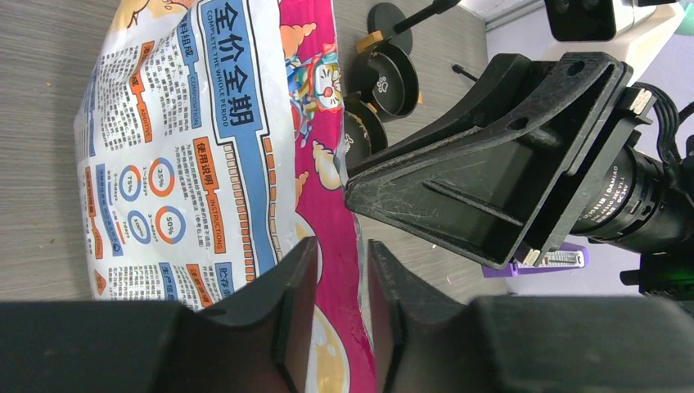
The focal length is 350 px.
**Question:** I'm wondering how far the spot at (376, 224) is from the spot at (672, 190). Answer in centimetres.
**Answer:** 44 centimetres

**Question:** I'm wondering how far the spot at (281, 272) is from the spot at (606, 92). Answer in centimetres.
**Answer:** 14 centimetres

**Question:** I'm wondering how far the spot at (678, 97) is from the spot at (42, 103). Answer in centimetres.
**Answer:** 99 centimetres

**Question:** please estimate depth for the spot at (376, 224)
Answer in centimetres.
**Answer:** 61 centimetres

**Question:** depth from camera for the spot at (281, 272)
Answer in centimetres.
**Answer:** 10 centimetres

